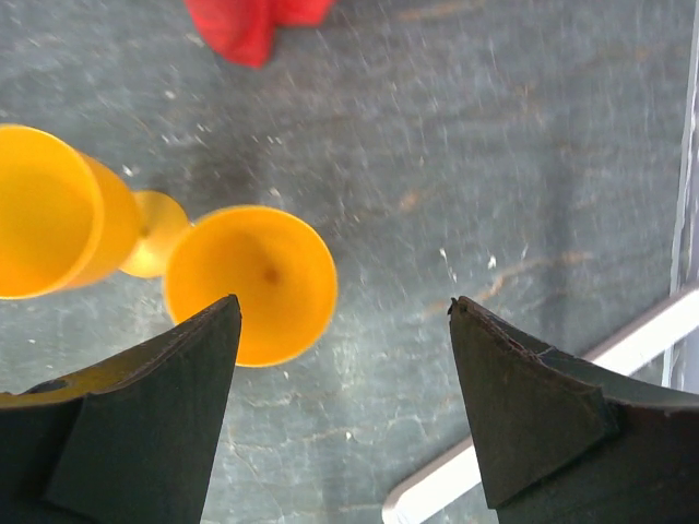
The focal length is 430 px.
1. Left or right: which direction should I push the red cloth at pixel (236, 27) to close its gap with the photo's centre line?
Right
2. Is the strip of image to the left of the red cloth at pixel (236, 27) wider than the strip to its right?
No
